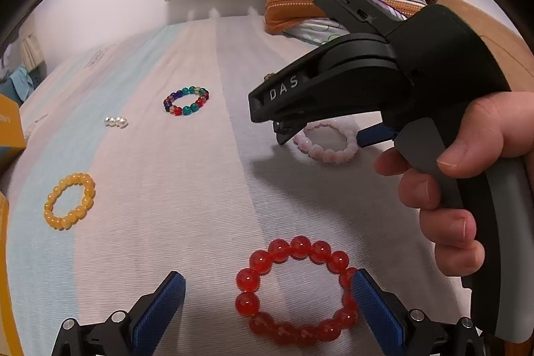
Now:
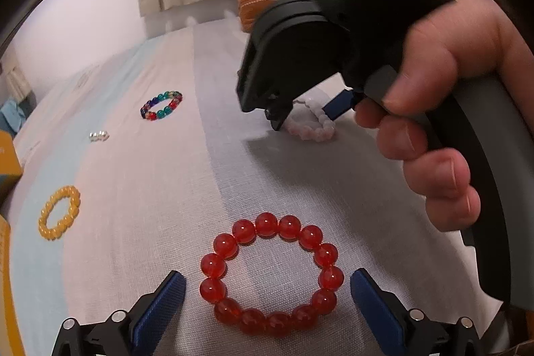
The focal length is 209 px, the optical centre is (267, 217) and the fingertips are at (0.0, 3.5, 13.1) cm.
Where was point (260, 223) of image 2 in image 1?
[296, 245]
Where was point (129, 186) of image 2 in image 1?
[155, 185]
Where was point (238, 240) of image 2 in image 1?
[273, 258]
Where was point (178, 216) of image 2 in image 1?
[212, 225]
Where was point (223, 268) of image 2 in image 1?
[258, 283]
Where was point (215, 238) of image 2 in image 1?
[251, 254]
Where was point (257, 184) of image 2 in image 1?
[290, 204]
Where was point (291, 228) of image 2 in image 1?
[323, 253]
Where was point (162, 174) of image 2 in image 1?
[192, 178]
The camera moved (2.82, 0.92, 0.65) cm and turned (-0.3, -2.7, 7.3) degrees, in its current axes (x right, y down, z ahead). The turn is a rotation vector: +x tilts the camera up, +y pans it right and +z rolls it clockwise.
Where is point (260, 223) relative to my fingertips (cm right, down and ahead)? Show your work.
Same point in image 1: (296, 245)
Lens distortion: small
Corrected for the turn = (296, 245) rotated by (0.3, 2.7, -7.3) degrees = (309, 240)
Shift in x = 309 - 260 = 49 px
Pixels from centre = 309 - 267 = 42 px
Depth = (focal length × move right - pixels from centre × move ahead) / shift = (209 × 2.82 - 42 × 0.65) / 49 = (589.38 - 27.3) / 49 = 562.08 / 49 = 11.5 cm
Right of the camera = (x - centre x) × depth / focal length = (260 - 267) × 11.5 / 209 = -0.4 cm
Down from the camera = (y - centre y) × depth / focal length = (223 - 217) × 11.5 / 209 = 0.3 cm
From the fingertips = (right, down, depth) - fingertips = (-0.4, 0.3, 11.5) - (0.0, 3.5, 13.1) = (-0.4, -3.2, -1.6) cm
Would the fingertips close on that exact spot? no
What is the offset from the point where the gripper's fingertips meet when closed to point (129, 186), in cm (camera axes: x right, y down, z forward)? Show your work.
Same point in image 1: (155, 185)
Lens distortion: too large to triangulate
Depth ≈ 13.8 cm
Right of the camera ≈ -10.9 cm
Down from the camera ≈ -2.5 cm
From the fingertips = (right, down, depth) - fingertips = (-10.9, -2.5, 13.8) - (0.0, 3.5, 13.1) = (-10.9, -6.0, 0.7) cm
Would the fingertips close on that exact spot? no
